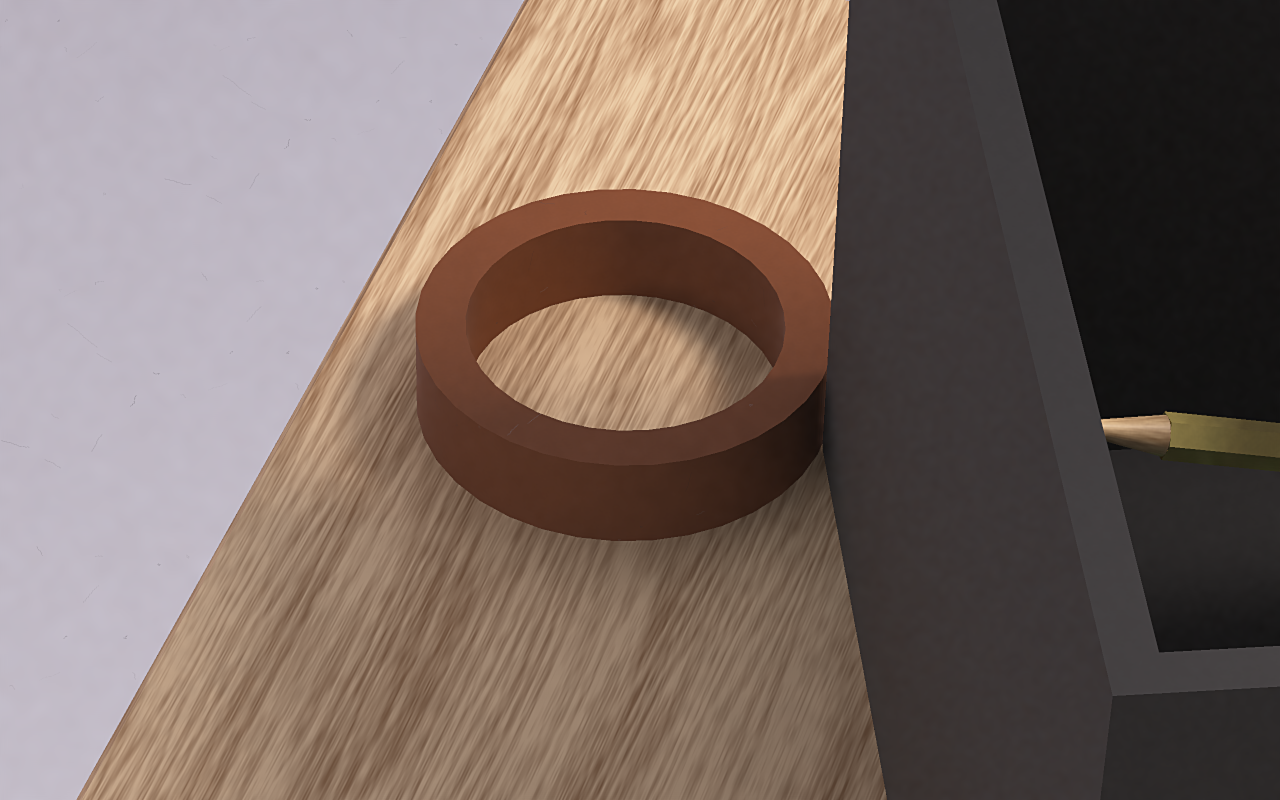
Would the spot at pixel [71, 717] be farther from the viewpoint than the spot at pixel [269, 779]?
Yep

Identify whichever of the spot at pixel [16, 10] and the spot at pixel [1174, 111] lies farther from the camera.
The spot at pixel [16, 10] is deeper.

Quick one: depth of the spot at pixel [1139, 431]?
The spot at pixel [1139, 431] sits about 105.5 cm away.

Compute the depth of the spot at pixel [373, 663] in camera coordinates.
Maybe 109.8 cm.

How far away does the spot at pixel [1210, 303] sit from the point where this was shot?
That's 112.4 cm.

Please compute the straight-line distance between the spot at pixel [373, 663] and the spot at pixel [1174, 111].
Around 21.9 cm.

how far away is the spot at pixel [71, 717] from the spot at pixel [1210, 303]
Close to 116.9 cm.

